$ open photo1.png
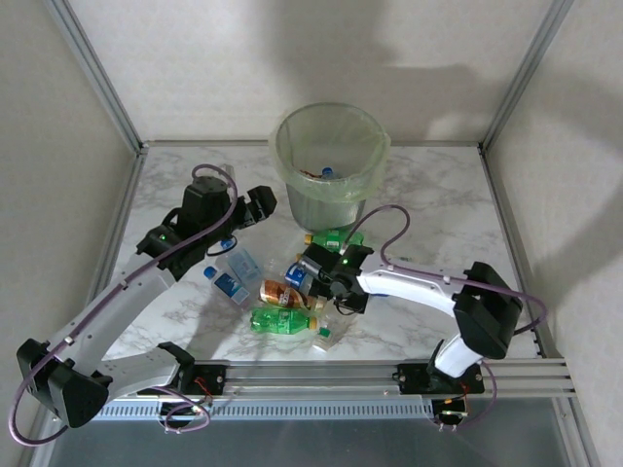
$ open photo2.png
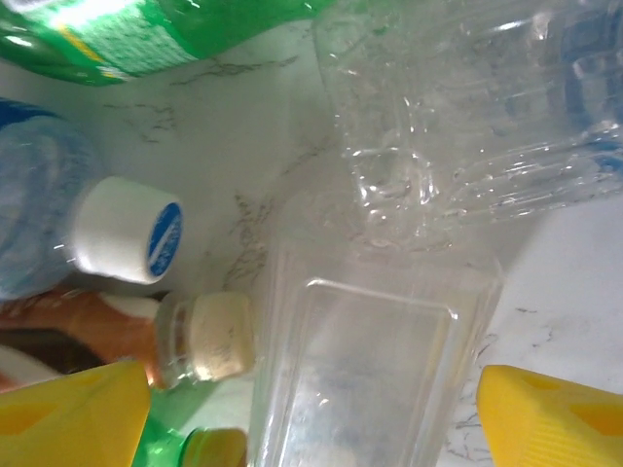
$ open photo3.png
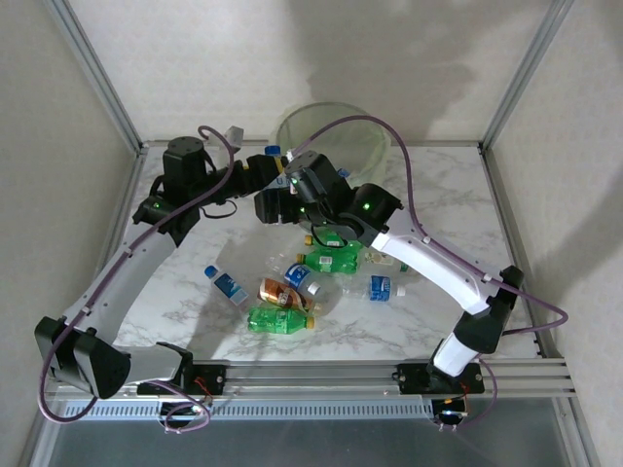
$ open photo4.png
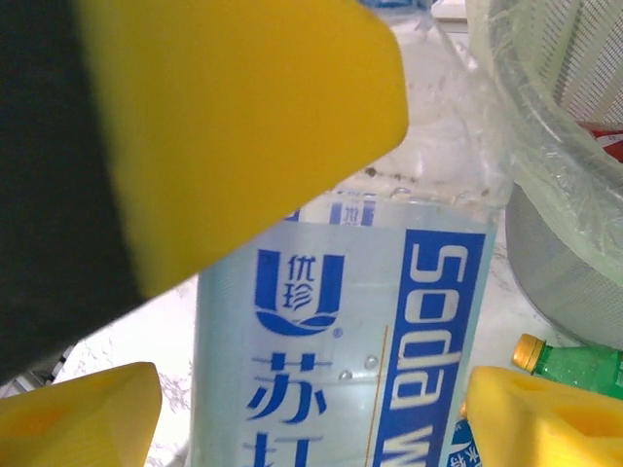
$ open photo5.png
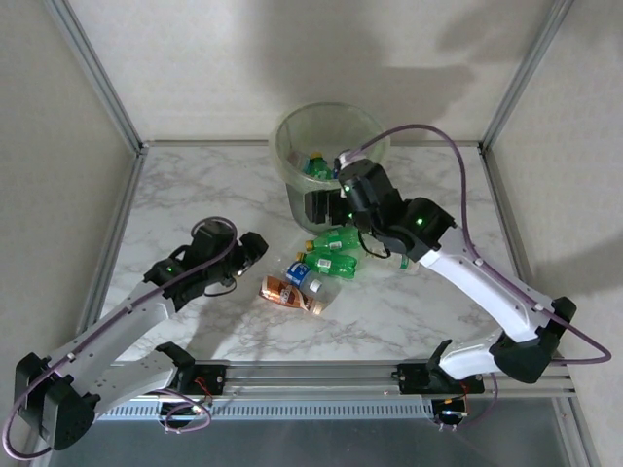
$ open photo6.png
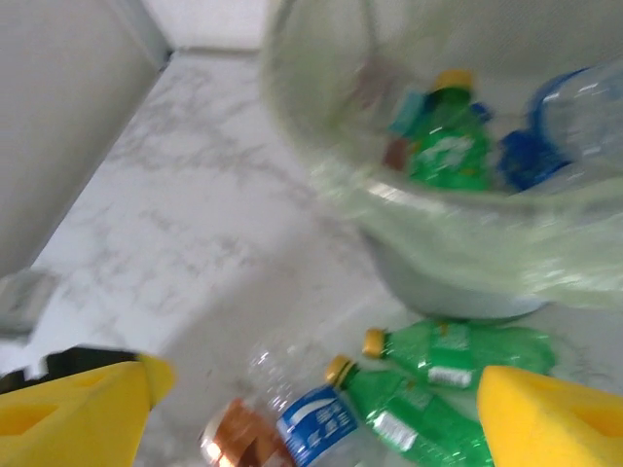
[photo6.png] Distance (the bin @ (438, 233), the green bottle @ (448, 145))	5.3 in
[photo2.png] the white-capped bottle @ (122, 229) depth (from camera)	4.2 in
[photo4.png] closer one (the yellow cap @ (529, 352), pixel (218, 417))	pixel (218, 417)
